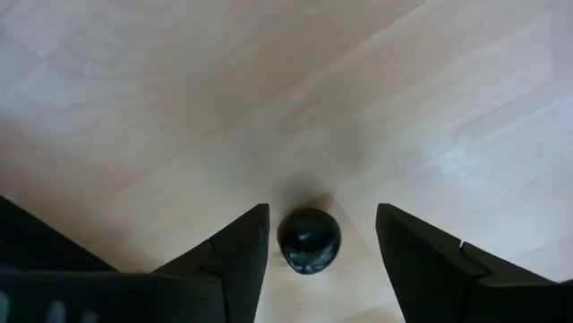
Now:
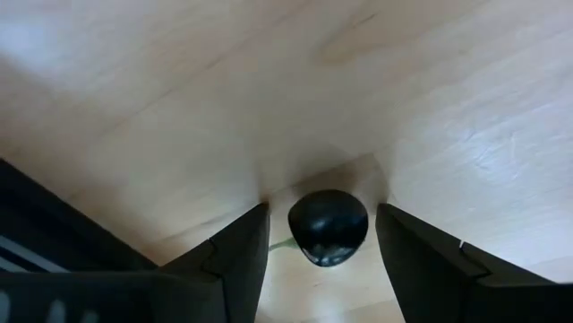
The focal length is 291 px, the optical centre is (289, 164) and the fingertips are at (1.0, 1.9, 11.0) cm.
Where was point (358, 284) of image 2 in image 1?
[339, 294]
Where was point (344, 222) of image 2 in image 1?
[322, 236]
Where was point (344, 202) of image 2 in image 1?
[322, 218]
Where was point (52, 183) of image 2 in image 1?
[69, 231]
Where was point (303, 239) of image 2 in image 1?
[289, 249]
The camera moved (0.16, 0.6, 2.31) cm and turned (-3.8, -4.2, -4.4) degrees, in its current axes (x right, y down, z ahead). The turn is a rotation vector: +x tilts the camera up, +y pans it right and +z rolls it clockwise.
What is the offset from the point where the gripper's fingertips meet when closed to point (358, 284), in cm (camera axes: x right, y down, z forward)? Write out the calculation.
Same point in image 1: (339, 294)
Lens distortion: small
Corrected for the turn = (339, 294) rotated by (3.8, 4.2, 4.4) degrees = (350, 277)
Disparity in x = 350 - 358 = -8 px, too small to triangulate
Depth by eye ≈ 15.0 cm
Right of the camera = (x - centre x) · depth / focal length = (358 - 289) · 15.0 / 291 = 3.6 cm
Down from the camera = (y - centre y) · depth / focal length = (284 - 164) · 15.0 / 291 = 6.2 cm
From the fingertips = (right, down, depth) - fingertips = (3.6, 6.2, 15.0) - (1.0, 1.9, 11.0) = (2.6, 4.3, 4.0) cm
Between the fingers? no
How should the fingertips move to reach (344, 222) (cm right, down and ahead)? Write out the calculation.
Same point in image 1: (322, 236)
Lens distortion: small
Corrected for the turn = (322, 236) rotated by (3.8, 4.2, 4.4) degrees = (338, 220)
Disparity in x = 338 - 344 = -6 px, too small to triangulate
Depth by eye ≈ 9.7 cm
Right of the camera = (x - centre x) · depth / focal length = (344 - 289) · 9.7 / 291 = 1.8 cm
Down from the camera = (y - centre y) · depth / focal length = (222 - 164) · 9.7 / 291 = 1.9 cm
From the fingertips = (right, down, depth) - fingertips = (1.8, 1.9, 9.7) - (1.0, 1.9, 11.0) = (0.8, 0.0, -1.3) cm
Between the fingers? yes
